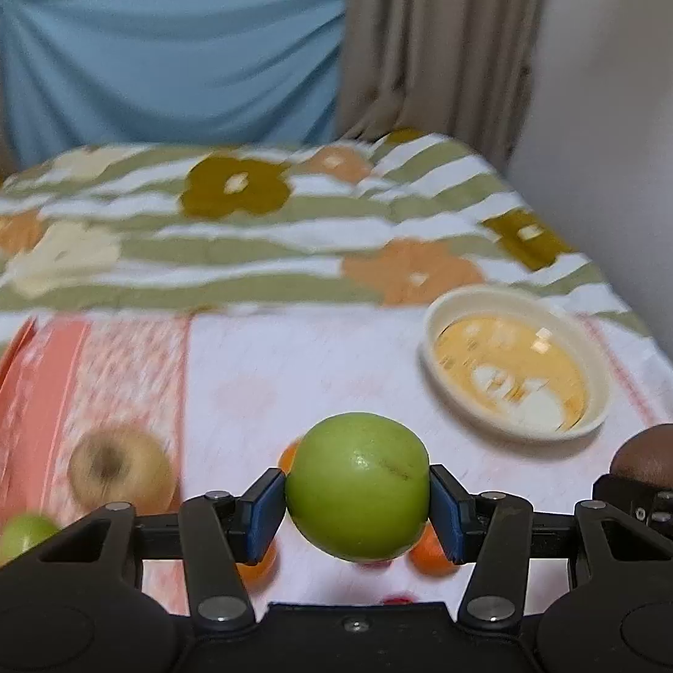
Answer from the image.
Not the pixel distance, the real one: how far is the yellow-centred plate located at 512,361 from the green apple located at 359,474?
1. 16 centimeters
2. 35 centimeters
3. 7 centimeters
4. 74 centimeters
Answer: 2
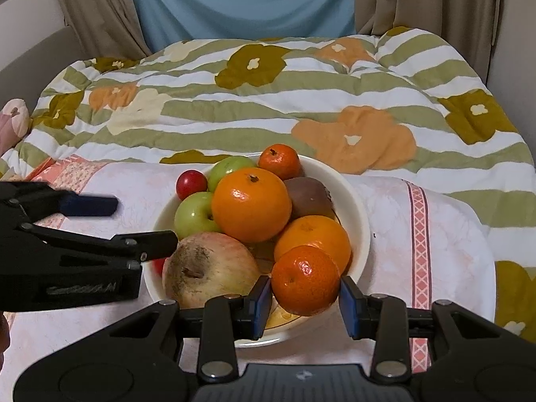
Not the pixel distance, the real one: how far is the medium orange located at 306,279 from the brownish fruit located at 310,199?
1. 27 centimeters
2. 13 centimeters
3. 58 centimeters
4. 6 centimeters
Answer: 2
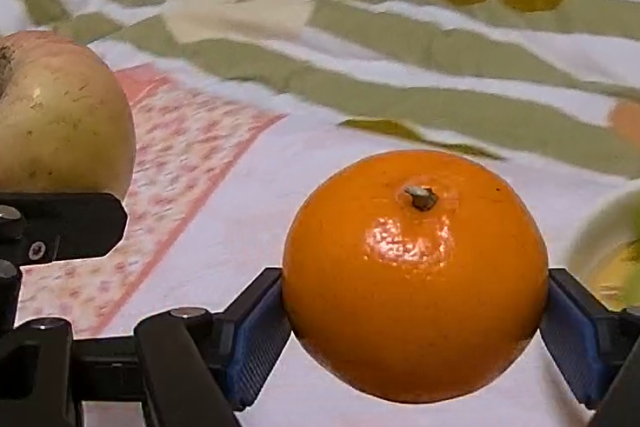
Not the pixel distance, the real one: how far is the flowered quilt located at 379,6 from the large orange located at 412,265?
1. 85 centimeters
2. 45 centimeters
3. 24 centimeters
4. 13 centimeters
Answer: 1
